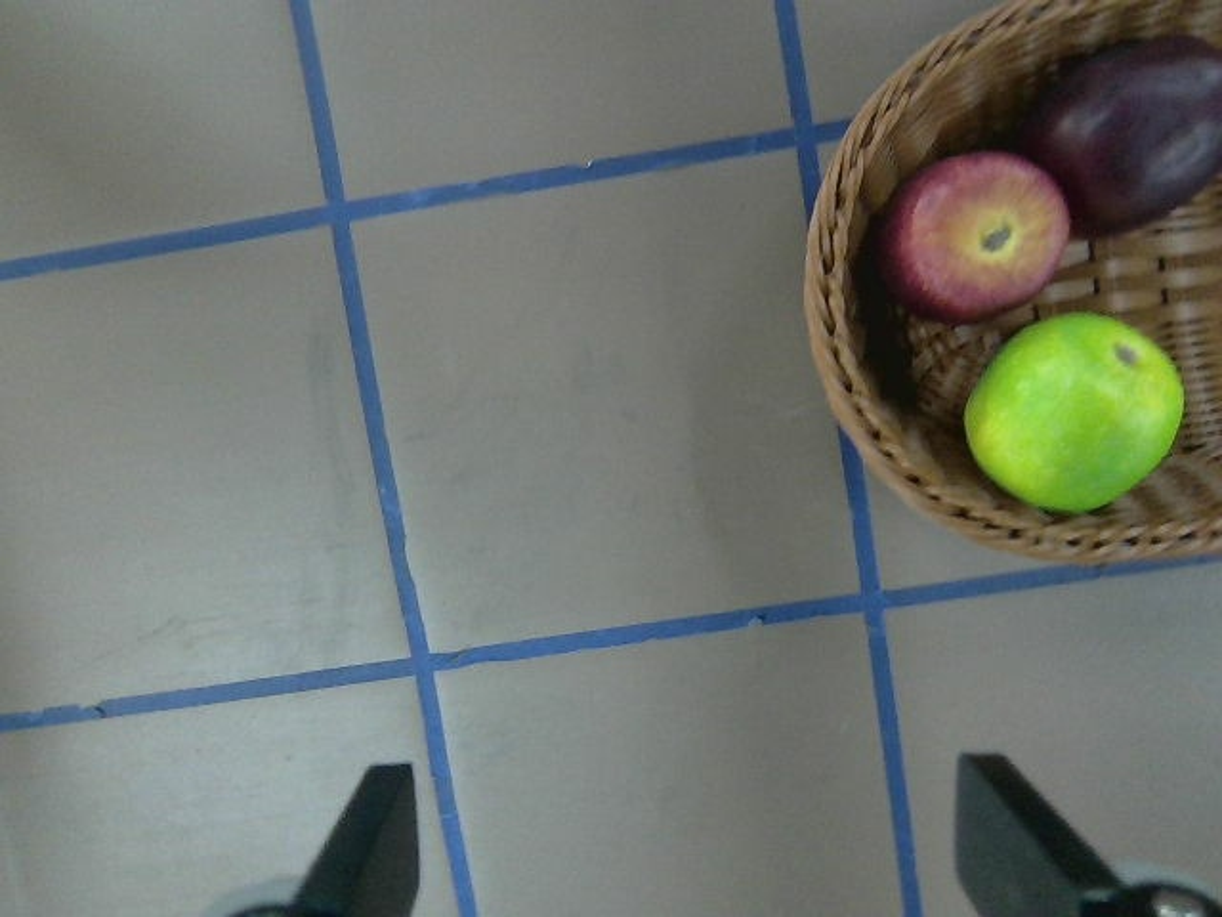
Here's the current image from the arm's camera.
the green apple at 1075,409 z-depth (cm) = 35.2
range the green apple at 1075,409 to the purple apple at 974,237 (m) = 0.080
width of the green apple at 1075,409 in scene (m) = 0.081
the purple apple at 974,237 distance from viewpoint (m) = 0.360
